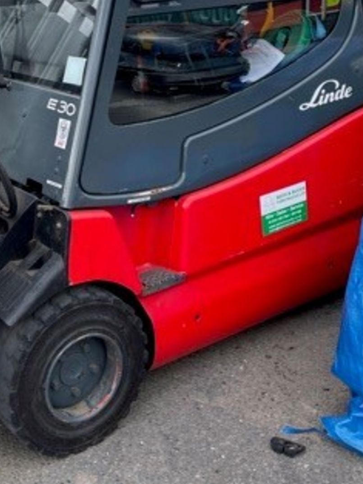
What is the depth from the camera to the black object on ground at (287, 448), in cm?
261.7
